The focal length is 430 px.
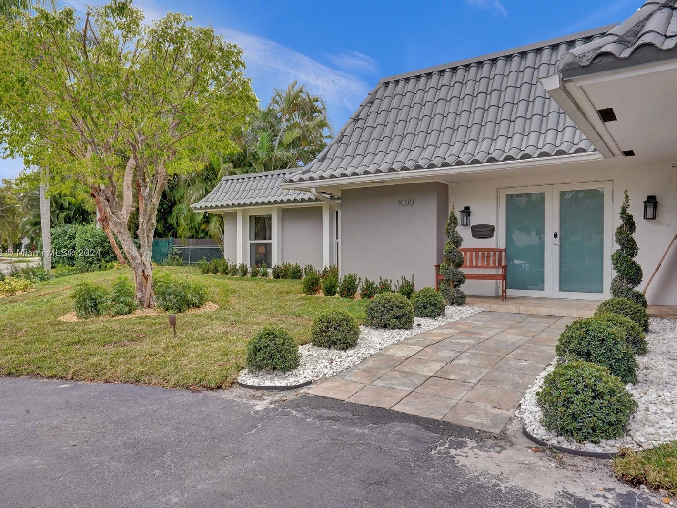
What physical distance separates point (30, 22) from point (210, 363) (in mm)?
5540

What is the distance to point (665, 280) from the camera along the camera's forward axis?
723cm

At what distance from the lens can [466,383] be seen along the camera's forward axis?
3.80 meters

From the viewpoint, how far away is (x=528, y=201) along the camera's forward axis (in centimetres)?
831

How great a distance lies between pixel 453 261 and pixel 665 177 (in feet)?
11.9

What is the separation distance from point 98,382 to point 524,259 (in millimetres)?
7385

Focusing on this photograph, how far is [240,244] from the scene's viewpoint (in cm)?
1434

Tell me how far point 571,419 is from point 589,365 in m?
0.43

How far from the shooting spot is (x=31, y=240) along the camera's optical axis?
27.2 meters

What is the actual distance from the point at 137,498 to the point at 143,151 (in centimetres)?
576

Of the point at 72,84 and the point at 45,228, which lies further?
the point at 45,228

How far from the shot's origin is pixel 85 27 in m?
6.40

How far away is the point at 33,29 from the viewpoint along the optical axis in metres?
5.92

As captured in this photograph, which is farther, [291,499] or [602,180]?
[602,180]

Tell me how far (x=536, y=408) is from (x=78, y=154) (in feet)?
25.0

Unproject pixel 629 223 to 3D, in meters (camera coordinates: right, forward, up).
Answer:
(4.25, 6.34, 0.45)

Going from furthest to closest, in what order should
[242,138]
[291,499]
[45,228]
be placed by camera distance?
[242,138], [45,228], [291,499]

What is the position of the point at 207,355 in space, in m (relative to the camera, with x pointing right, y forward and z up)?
(-1.45, 4.69, -1.12)

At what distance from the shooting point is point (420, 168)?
7748 mm

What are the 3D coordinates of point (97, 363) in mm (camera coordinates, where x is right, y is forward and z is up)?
(-2571, 4506, -1170)

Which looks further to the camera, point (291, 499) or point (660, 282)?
point (660, 282)

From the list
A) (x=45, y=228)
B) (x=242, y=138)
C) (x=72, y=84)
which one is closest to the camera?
(x=72, y=84)

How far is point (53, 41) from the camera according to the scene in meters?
6.17
